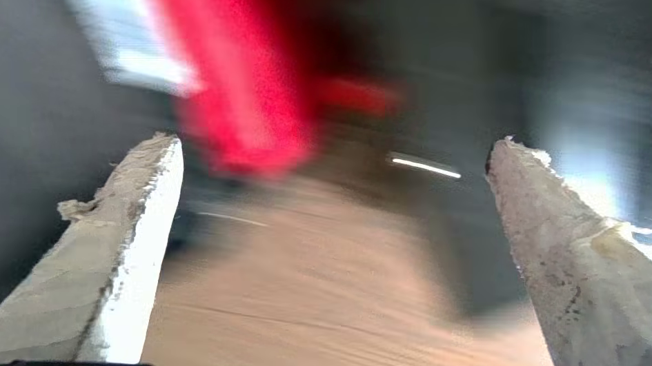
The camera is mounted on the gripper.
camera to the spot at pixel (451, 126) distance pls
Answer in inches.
15.3 inches
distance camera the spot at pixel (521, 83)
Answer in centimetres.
37.7 centimetres
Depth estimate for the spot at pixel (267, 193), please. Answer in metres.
0.399 metres
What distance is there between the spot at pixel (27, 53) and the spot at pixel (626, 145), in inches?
20.3 inches
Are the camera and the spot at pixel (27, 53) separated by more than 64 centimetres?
no
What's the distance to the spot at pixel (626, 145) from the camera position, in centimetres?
42.2 centimetres
